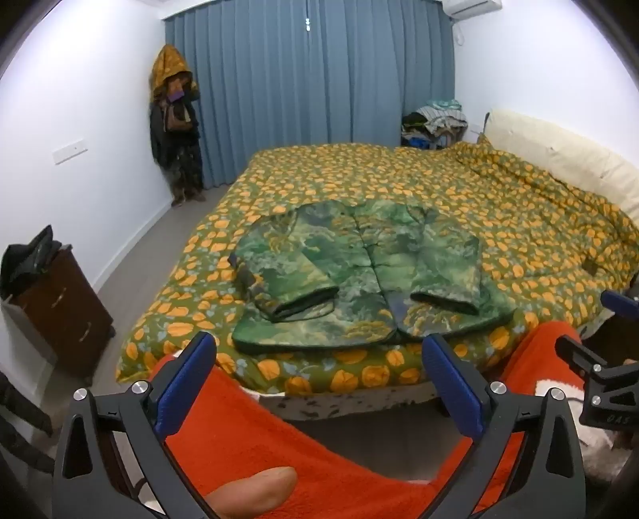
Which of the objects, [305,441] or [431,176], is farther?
[431,176]

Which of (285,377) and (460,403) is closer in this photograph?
(460,403)

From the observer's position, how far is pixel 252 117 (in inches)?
85.67

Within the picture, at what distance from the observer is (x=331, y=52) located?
1771mm

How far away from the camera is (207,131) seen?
87.74 inches

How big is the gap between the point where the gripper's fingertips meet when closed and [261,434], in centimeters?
20.0

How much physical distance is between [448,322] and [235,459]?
0.377 metres

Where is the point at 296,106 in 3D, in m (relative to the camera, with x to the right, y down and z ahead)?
(-0.202, -1.594, 2.123)

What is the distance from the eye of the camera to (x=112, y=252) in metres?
1.435

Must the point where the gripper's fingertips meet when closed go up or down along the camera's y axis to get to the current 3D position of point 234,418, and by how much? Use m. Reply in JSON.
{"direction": "down", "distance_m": 0.148}

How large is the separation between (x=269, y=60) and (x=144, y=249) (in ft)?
6.971

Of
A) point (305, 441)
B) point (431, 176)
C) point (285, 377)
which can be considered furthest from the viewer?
point (431, 176)

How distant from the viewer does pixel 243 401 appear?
27.0 cm

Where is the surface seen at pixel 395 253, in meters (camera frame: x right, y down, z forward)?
(0.191, -0.025, 0.575)

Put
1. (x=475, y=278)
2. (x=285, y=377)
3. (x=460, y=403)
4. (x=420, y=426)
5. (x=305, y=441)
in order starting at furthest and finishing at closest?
(x=420, y=426), (x=475, y=278), (x=285, y=377), (x=305, y=441), (x=460, y=403)

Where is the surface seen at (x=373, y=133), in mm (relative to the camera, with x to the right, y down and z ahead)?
(596, -1363, 2272)

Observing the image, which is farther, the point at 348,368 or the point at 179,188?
the point at 179,188

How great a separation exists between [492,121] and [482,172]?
71.1 cm

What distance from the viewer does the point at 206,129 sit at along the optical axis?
2209mm

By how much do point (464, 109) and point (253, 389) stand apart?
293.1 centimetres

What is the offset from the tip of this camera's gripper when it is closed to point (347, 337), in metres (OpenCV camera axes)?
(0.048, 0.078, 0.235)

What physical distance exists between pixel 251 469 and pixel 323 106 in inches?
104.78

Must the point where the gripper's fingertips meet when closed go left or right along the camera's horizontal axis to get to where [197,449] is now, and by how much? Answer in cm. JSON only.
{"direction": "left", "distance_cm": 12.6}

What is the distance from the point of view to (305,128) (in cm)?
227.2

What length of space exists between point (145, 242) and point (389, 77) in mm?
2783

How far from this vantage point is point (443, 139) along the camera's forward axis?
7.014 feet

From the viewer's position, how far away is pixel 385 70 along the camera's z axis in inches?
72.99
